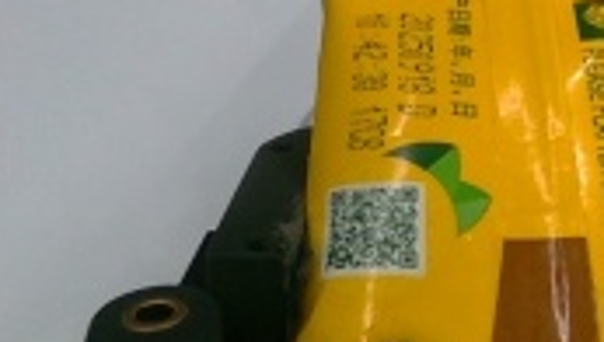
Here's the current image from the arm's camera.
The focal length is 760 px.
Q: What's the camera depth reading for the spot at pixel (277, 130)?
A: approx. 30.1 cm
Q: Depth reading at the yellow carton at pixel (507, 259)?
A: approx. 7.9 cm
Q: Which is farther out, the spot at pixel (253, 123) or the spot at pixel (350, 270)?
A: the spot at pixel (253, 123)
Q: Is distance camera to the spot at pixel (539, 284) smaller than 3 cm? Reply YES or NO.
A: NO
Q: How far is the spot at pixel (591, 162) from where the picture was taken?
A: approx. 8.6 cm
